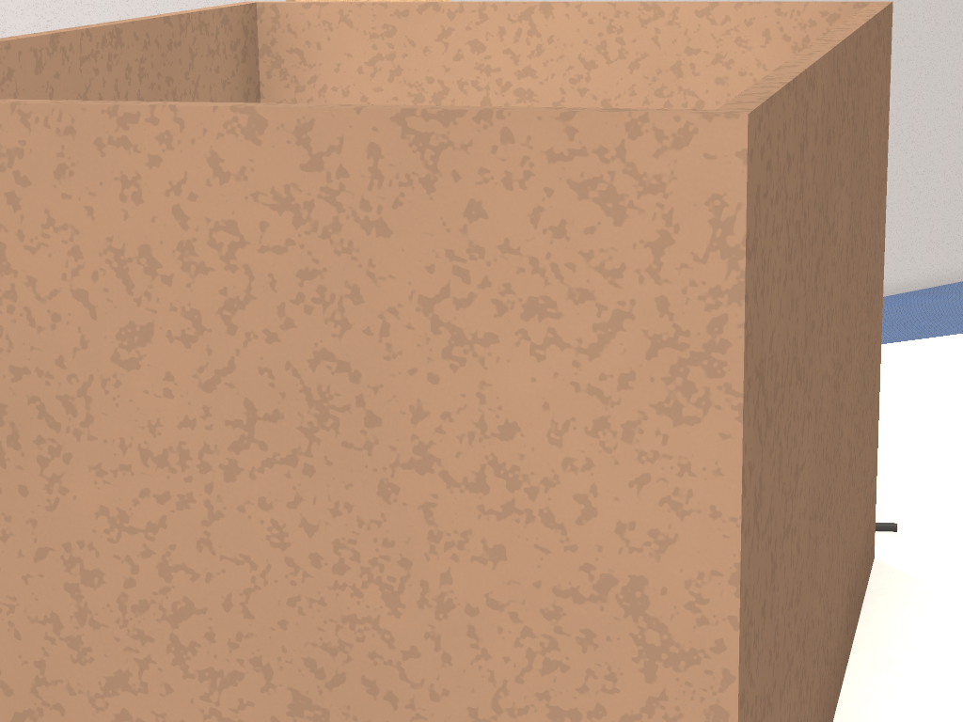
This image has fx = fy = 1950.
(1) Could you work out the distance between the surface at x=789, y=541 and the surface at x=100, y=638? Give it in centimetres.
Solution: 16.8 cm
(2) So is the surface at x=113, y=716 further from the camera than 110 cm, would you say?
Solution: nope
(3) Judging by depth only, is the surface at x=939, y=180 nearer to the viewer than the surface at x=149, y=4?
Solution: nope
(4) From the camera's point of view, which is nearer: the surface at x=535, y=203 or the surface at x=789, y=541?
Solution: the surface at x=535, y=203
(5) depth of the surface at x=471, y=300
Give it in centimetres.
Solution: 39.8 cm
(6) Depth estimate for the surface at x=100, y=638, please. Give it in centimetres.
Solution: 44.1 cm
